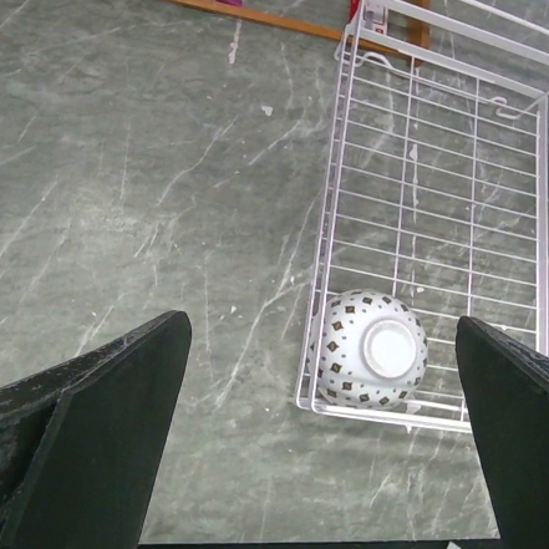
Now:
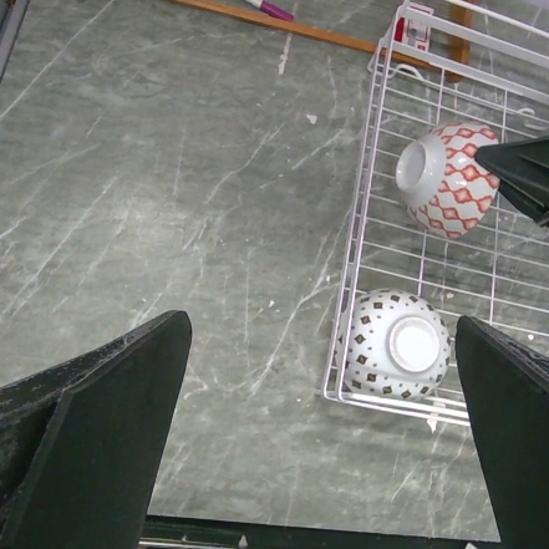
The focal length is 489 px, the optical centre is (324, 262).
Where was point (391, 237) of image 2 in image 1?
[357, 232]
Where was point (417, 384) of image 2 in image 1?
[395, 389]
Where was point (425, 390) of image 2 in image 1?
[403, 394]
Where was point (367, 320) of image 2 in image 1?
[340, 326]
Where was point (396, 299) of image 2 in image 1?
[368, 301]
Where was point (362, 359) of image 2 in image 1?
[336, 367]
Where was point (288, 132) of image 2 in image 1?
[242, 126]
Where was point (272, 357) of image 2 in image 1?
[236, 367]
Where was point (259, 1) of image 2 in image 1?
out of view
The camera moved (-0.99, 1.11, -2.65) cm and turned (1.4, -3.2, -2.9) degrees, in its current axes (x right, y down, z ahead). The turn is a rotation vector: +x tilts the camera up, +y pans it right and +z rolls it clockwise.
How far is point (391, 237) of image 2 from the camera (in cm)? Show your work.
Match in image 1: (357, 232)
Lens distortion: small
With the camera's turn undone = (357, 232) rotated by (-1.4, 3.2, 2.9) degrees = (386, 246)
Disparity in y = 246 − 237 = 9 px, too small to triangulate
Depth ≈ 55.8 cm
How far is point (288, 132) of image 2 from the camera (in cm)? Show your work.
Match in image 1: (242, 126)
Lens distortion: small
With the camera's turn undone = (242, 126) rotated by (-1.4, 3.2, 2.9) degrees = (277, 137)
Disparity in x = 277 − 288 = -11 px
Pixels from centre = 277 − 324 = -47 px
Depth = (focal length × move right − pixels from centre × move ahead) / disparity = (489 × (-0.99) − (-47) × (-2.65)) / (-11) = (-484.11 − 124.55) / (-11) = -608.66 / (-11) = 55.3 cm
